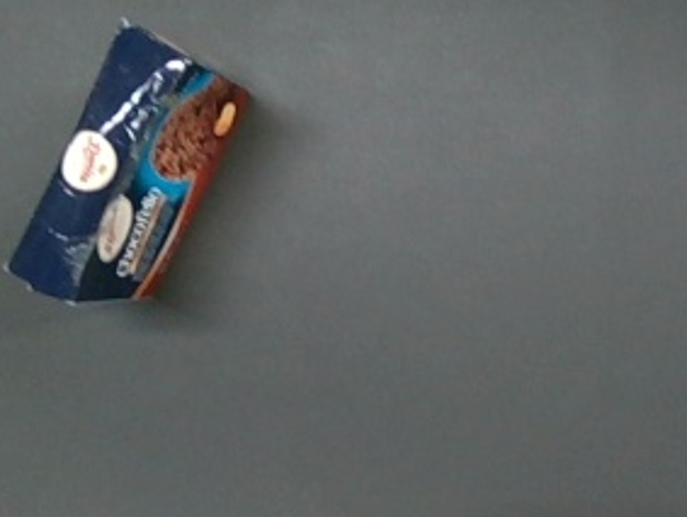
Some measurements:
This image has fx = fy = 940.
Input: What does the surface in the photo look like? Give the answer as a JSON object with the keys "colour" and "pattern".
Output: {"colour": "grey", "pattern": "plain"}
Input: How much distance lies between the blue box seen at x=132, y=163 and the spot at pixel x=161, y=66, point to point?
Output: 57 mm
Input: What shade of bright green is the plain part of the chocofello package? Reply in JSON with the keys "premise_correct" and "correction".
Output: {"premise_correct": false, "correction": "The plain part of the package is dark blue, not bright green."}
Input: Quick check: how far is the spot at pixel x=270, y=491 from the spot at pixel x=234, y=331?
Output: 116 mm
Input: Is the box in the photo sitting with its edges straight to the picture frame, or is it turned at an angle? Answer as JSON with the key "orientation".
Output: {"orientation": "turned at an angle"}
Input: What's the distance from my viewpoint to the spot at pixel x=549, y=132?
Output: 627 mm
